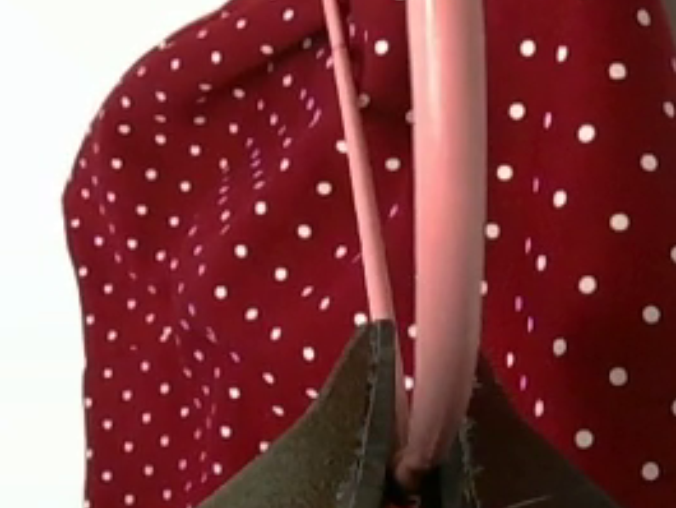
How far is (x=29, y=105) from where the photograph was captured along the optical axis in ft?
1.517

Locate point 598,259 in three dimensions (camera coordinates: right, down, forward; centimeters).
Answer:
(5.4, 0.0, 20.9)

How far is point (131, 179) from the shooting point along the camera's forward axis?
346mm

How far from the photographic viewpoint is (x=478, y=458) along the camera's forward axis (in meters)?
0.100

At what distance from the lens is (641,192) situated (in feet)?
0.685

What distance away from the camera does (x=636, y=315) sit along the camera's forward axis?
0.204 metres

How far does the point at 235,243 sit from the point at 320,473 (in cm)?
21.1

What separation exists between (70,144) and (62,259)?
0.049 m

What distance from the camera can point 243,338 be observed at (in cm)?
29.7

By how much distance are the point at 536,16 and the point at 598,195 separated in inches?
2.02

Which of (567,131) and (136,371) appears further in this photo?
(136,371)

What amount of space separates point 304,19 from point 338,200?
0.061 m

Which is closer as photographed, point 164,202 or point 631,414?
point 631,414

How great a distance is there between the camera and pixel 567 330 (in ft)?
0.692

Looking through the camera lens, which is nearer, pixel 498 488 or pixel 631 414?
pixel 498 488

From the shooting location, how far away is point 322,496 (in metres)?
0.091

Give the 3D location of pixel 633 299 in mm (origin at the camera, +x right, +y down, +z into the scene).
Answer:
(61, 9, 204)

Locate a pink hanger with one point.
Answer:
(445,108)
